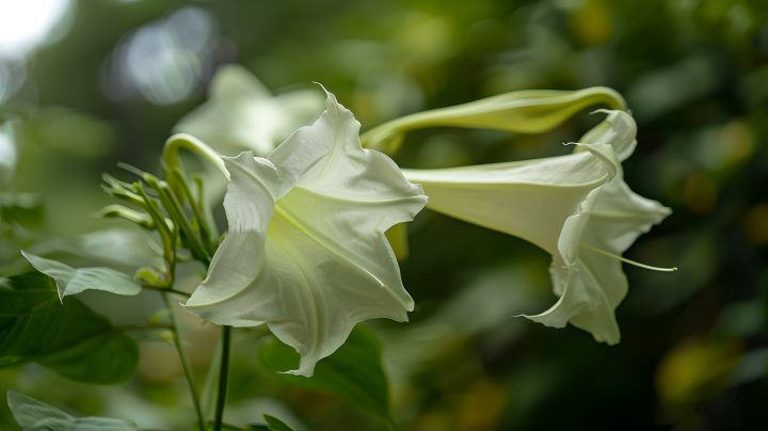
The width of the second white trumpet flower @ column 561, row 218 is 120 millimetres.
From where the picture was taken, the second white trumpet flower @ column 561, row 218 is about 312 millimetres away.
